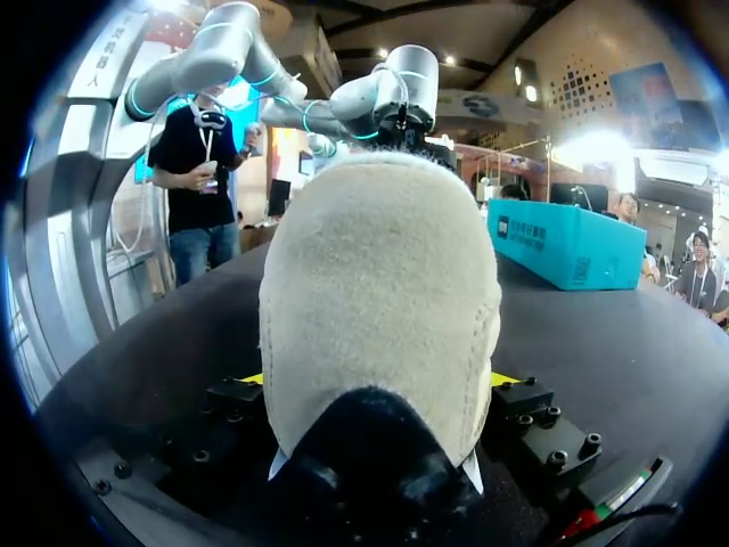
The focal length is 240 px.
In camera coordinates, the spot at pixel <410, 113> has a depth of 26 centimeters.
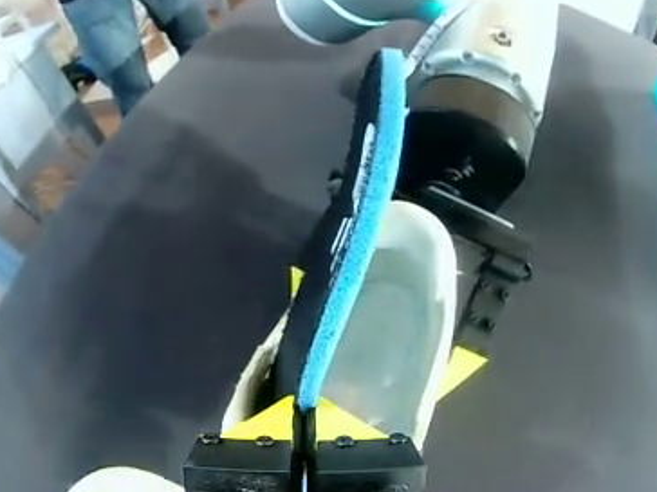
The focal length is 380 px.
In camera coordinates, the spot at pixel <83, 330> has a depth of 26 centimeters.
